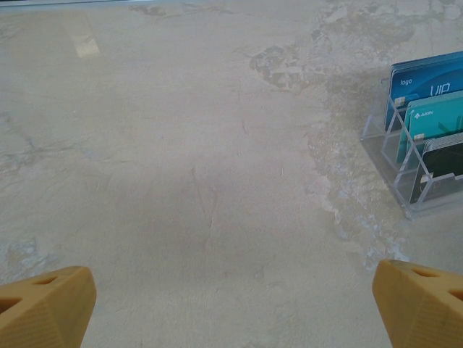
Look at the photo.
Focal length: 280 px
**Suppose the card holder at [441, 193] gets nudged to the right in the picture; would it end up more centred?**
no

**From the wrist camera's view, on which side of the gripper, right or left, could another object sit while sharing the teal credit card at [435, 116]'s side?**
right

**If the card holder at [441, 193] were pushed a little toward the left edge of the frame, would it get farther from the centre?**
no

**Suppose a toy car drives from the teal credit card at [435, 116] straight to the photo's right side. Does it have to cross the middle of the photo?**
no

